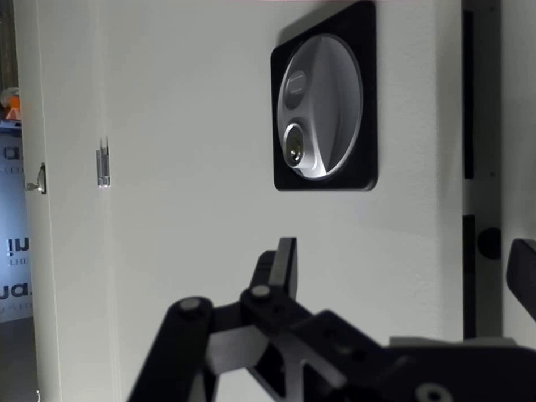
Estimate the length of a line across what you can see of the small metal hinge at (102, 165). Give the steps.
True size ~ 8.3 cm
Opposite edges: (101, 139), (104, 187)
Size in the image = sqrt((104 - 101)**2 + (187 - 139)**2) = 48 px
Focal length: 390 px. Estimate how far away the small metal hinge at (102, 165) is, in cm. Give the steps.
Distance from the camera = focal length * true size / size in the image = 390 * 8.3 / 48 = 67.4 cm
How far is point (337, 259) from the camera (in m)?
0.23
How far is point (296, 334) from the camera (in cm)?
9.4
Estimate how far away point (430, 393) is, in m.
0.07
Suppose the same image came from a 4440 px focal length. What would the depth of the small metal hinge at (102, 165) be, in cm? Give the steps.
Distance from the camera = focal length * true size / size in the image = 4440 * 8.3 / 48 = 767.8 cm
